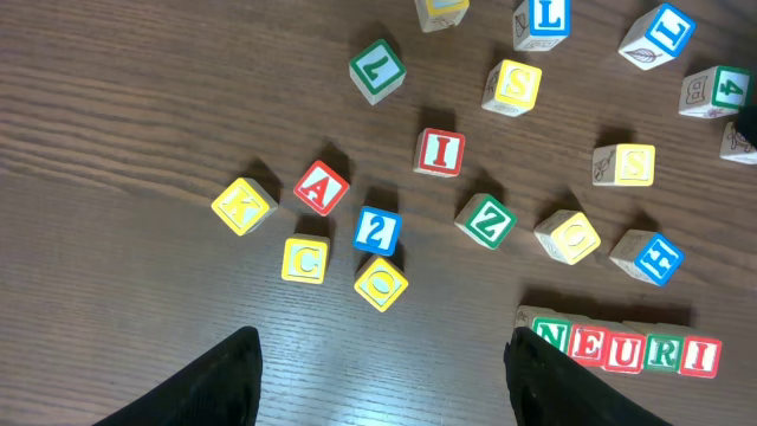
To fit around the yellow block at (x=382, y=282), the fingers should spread 0.032m.
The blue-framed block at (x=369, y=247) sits 0.274m from the camera.
